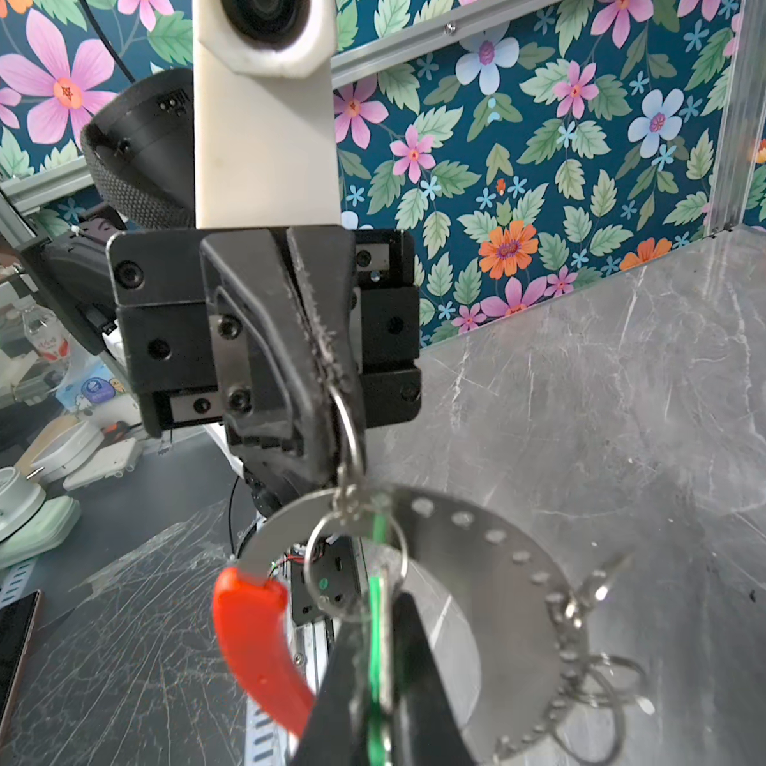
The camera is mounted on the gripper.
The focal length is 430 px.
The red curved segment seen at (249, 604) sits 3 cm from the gripper's fingertips.
